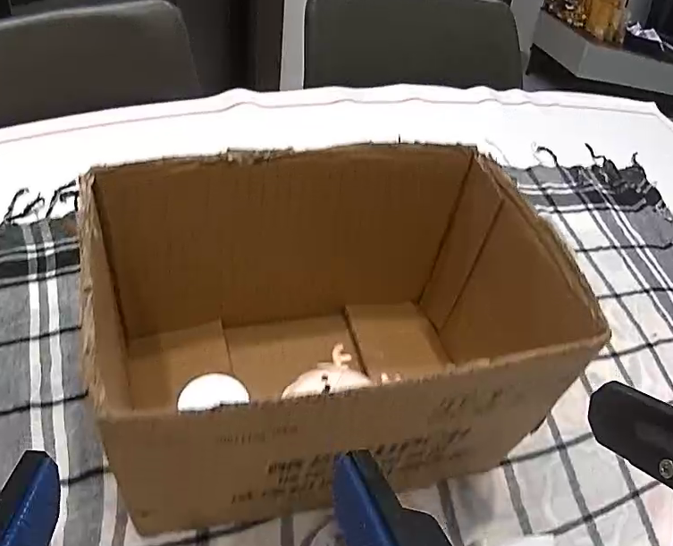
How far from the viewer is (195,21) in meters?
1.528

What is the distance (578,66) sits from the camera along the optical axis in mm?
2406

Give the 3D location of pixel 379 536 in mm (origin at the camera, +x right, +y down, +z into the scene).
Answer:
(9, 45, 89)

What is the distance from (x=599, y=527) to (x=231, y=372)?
283mm

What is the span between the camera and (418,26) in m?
0.738

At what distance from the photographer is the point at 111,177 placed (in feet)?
0.852

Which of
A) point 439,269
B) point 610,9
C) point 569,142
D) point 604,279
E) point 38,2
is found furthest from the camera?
point 38,2

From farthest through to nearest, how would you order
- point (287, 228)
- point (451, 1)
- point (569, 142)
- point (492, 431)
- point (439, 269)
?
point (451, 1) → point (569, 142) → point (439, 269) → point (287, 228) → point (492, 431)

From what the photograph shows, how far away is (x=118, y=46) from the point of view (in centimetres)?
56.3

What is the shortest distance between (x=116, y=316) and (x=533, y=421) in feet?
0.787

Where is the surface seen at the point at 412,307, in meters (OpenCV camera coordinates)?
(0.058, 0.025, 0.416)

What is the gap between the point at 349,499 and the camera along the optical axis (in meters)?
0.107

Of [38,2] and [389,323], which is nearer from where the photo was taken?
[389,323]

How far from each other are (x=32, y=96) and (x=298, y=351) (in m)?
0.448

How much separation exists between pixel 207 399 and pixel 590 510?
27.7cm

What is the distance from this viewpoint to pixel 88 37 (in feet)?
1.791

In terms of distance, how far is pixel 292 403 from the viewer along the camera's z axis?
0.188m

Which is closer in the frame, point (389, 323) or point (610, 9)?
point (389, 323)

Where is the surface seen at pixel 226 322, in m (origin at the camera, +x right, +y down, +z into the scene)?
(-0.076, 0.034, 0.373)

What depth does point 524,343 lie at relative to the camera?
1.014ft

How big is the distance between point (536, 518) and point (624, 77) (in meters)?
2.850

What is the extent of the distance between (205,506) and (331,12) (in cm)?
63.9

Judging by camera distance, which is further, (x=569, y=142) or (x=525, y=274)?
(x=569, y=142)
